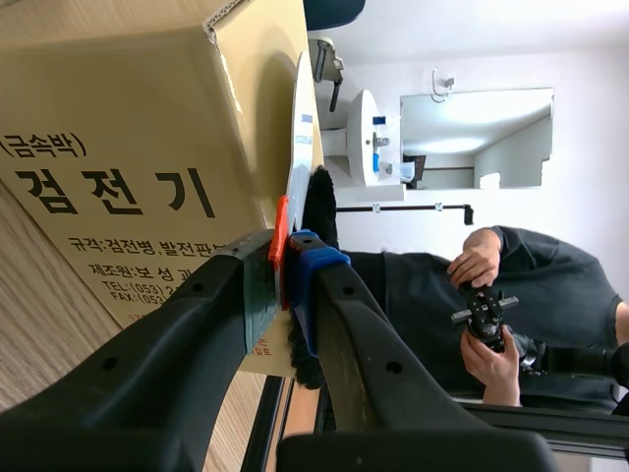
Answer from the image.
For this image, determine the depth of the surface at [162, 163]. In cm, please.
The surface at [162, 163] sits about 12.5cm away.

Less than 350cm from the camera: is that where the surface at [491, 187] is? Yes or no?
Yes.

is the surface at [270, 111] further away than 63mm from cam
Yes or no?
Yes.

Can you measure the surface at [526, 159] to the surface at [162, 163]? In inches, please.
I'd say 99.3in.

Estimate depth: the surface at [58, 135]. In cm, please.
Close to 12.4cm.

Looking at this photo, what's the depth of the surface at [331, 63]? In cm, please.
191.5cm, roughly.

